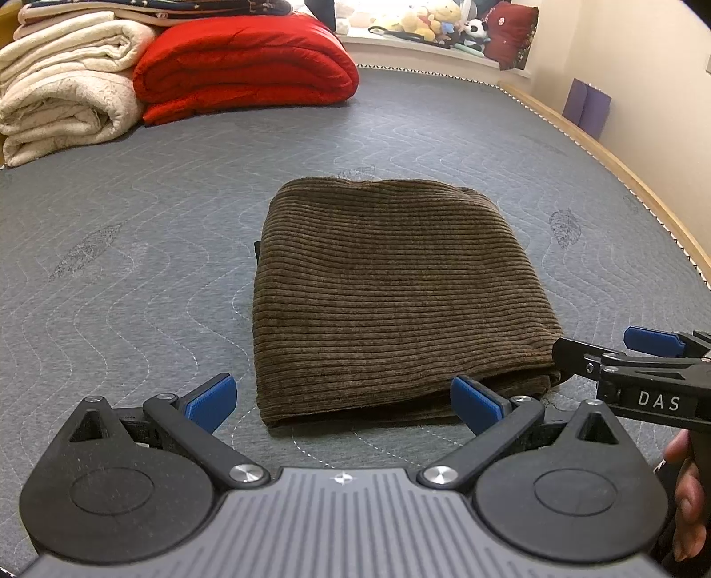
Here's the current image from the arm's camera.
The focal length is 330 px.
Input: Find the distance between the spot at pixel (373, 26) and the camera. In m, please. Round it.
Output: 1.28 metres
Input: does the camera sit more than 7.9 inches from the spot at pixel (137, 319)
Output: yes
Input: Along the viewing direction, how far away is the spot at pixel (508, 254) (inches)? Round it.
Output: 13 inches
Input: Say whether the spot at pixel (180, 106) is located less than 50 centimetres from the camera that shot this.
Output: no
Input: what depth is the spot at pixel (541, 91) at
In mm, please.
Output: 1257 millimetres
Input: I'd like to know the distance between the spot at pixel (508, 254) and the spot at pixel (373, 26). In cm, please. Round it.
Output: 165 centimetres
